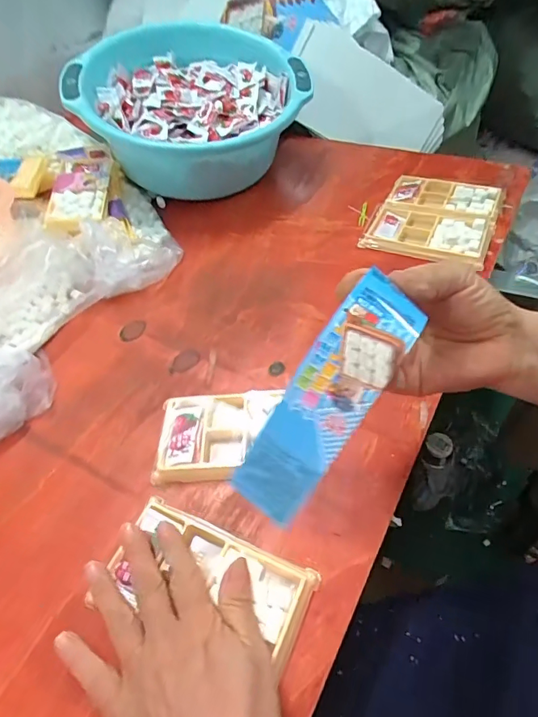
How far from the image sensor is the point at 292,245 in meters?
0.53

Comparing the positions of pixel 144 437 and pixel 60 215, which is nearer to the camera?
pixel 144 437

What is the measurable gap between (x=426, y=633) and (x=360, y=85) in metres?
0.75

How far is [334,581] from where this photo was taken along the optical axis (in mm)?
292

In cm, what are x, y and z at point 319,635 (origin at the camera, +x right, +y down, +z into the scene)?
(3.1, 17.2, 27.2)

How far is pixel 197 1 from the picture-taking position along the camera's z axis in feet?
2.37

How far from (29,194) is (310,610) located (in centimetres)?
55.1

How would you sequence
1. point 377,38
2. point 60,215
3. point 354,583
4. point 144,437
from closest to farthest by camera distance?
point 354,583
point 144,437
point 60,215
point 377,38

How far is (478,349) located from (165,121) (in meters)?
0.51

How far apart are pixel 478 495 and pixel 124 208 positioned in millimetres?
915

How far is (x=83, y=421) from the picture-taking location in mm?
393

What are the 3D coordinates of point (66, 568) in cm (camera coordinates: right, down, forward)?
(-14.4, 15.0, 31.2)

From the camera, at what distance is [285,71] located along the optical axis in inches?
23.42

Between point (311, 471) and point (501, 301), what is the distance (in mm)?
159

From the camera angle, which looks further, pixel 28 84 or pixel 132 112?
pixel 28 84

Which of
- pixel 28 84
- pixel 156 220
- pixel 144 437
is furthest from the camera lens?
pixel 28 84

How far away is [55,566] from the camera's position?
31.3 cm

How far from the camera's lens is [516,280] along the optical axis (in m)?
0.51

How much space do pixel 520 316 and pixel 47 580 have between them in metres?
0.36

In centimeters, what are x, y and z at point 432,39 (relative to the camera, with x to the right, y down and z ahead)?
(31.3, -61.0, 83.7)

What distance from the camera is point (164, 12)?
790mm

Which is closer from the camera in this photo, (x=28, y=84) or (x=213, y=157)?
(x=213, y=157)

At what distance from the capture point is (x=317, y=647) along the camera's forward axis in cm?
26.8
